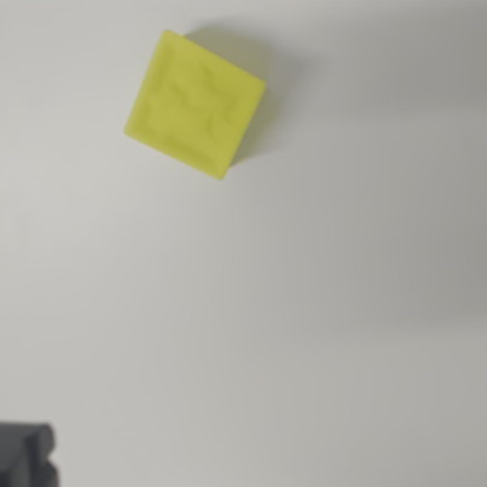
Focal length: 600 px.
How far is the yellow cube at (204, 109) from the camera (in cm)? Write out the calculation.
Real size ≈ 5.3 cm
Endpoints: (144, 81), (245, 129)
Size in the image = √((245 - 144)² + (129 - 81)²) = 112 px
Depth = focal length × real size / size in the image = 600 × 5.3 / 112 = 28.4 cm
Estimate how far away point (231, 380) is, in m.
0.40
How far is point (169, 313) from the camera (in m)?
0.38
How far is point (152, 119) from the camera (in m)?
0.29
